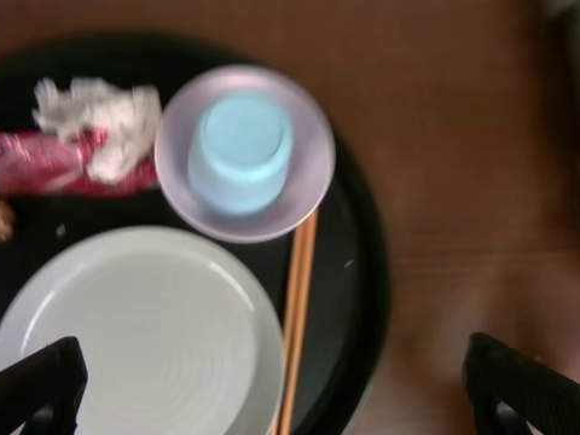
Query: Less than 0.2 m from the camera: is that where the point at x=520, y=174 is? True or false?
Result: False.
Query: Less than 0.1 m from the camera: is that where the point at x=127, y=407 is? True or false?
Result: False.
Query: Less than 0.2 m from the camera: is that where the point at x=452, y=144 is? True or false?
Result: False.
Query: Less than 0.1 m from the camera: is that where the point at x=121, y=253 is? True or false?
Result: False.
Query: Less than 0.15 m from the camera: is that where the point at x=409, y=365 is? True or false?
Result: False.
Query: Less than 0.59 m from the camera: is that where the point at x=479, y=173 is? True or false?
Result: True.
